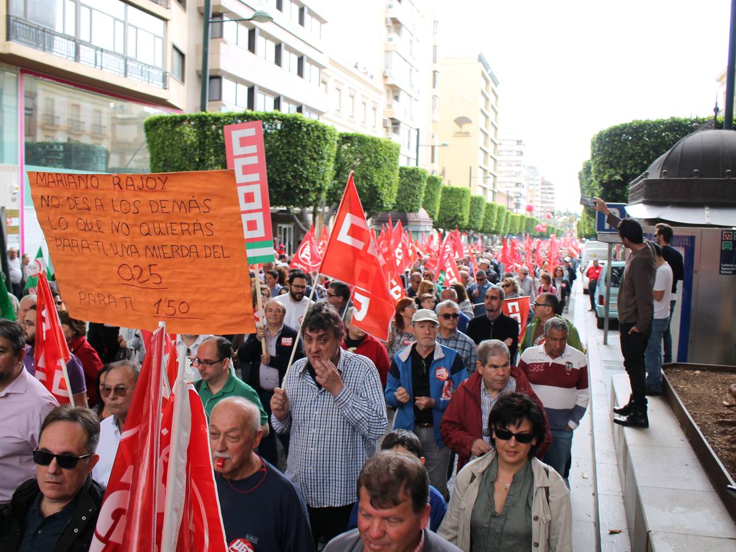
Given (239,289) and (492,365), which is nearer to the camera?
(239,289)

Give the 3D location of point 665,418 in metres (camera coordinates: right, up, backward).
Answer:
(2.92, -1.40, -6.86)

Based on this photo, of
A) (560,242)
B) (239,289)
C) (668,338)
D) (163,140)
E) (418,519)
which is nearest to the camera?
(418,519)

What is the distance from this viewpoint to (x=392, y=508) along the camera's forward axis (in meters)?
2.63

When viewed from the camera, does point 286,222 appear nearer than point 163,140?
No

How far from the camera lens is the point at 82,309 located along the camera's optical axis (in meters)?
3.61

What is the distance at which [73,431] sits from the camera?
328 cm

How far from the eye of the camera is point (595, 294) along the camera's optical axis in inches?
901

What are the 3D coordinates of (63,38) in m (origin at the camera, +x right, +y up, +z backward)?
(-9.52, 7.41, -21.86)

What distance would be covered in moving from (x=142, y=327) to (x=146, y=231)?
473 millimetres

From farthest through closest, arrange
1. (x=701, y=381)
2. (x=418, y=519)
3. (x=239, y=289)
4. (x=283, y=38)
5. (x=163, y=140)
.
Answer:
(x=283, y=38) > (x=163, y=140) > (x=701, y=381) > (x=239, y=289) > (x=418, y=519)

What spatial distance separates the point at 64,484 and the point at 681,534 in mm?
3519

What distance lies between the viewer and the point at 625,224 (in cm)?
609

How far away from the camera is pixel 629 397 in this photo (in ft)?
23.5

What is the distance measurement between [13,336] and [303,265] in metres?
10.2

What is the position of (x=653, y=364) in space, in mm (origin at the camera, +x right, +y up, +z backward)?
(3085, -951, -7555)

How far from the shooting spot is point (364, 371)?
4309 millimetres

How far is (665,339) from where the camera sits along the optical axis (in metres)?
9.80

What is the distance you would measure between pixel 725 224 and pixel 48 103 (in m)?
21.1

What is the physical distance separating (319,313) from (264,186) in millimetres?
1976

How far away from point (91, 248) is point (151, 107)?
25.8 m

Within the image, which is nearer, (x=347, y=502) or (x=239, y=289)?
(x=239, y=289)

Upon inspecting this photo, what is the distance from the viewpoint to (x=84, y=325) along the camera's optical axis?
246 inches
